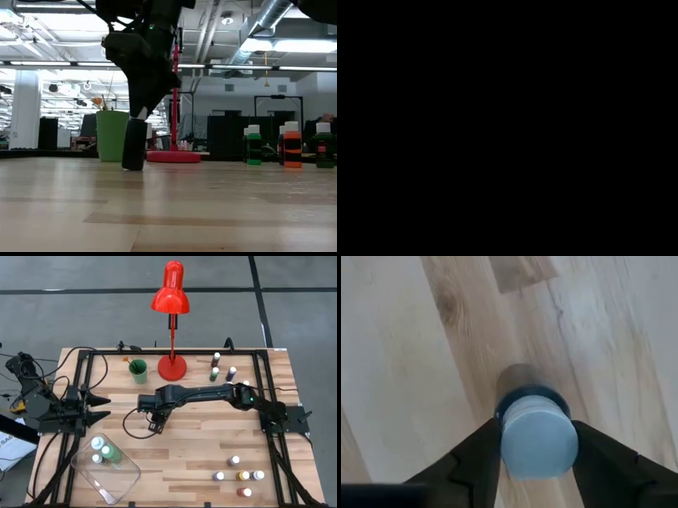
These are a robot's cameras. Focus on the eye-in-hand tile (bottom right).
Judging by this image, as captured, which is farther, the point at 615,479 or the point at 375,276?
the point at 375,276

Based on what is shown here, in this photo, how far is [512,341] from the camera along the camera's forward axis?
0.612 ft

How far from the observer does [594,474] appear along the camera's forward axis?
0.079 m

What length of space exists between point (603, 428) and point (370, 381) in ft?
0.554

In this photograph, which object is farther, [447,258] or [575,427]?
[447,258]

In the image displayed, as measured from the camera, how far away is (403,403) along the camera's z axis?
0.193 m

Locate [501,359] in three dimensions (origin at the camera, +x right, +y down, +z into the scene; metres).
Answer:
(-0.005, -0.015, 0.188)

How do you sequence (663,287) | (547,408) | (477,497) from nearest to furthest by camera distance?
(477,497) → (547,408) → (663,287)

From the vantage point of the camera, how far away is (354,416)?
0.639 feet

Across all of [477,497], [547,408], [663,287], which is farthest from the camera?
[663,287]

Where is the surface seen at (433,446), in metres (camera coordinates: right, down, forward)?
(-0.055, 0.047, 0.196)

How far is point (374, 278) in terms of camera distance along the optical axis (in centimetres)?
18.3

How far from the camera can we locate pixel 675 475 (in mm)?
62

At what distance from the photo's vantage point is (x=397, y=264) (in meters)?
0.182

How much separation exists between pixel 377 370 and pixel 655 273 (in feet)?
0.658

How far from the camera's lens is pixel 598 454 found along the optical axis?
76 millimetres

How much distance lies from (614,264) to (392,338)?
0.158 metres

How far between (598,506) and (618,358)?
0.131m

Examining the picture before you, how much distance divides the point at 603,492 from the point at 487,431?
40 millimetres

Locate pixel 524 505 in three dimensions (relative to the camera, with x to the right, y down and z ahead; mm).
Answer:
(11, 93, 200)

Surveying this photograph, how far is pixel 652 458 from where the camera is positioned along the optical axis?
0.195 m

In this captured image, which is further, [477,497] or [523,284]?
[523,284]
